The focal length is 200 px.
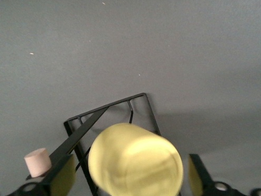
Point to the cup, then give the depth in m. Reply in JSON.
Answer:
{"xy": [137, 166], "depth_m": 0.140}

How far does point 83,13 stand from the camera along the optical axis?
0.281 m

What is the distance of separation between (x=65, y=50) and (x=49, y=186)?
0.707 ft

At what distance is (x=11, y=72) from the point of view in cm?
30.8

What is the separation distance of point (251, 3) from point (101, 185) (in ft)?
0.931

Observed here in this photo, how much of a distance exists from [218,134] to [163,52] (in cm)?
14.4

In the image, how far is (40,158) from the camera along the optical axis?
136 millimetres

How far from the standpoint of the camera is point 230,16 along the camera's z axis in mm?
262

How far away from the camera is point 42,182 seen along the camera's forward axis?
4.71 inches

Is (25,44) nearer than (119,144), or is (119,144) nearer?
(119,144)

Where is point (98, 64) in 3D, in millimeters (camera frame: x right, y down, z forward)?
(-45, -48, 292)

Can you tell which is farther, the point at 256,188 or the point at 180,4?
the point at 256,188

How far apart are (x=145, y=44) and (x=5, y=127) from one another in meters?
0.251

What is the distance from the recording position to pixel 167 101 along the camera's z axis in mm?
293

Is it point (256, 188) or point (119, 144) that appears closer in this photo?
point (119, 144)

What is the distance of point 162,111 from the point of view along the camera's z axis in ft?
0.972

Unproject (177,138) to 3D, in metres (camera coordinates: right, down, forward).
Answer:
(0.070, 0.061, 0.302)

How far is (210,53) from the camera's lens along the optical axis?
27.4 centimetres
